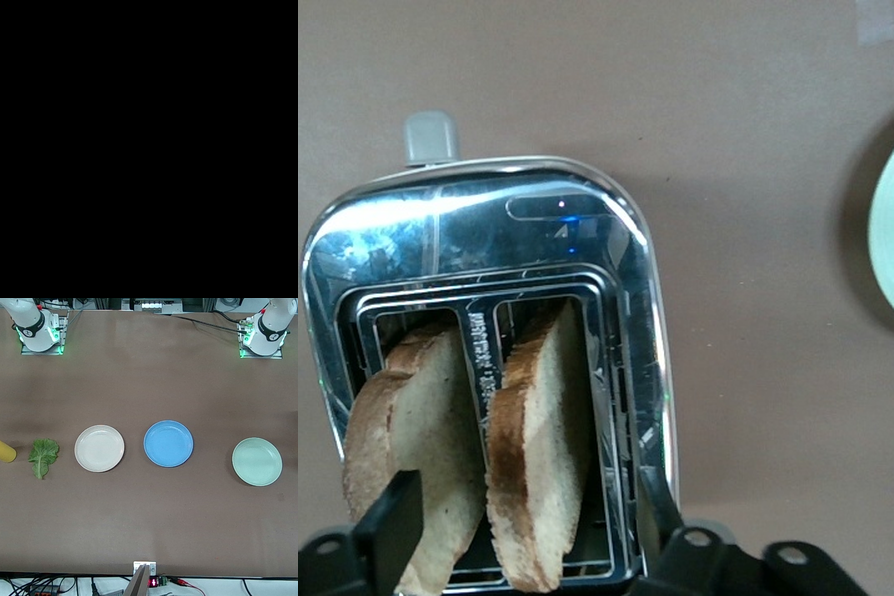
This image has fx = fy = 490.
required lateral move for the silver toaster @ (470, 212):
left
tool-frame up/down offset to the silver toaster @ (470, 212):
up: 9.5 cm
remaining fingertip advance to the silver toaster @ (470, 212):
3.1 cm
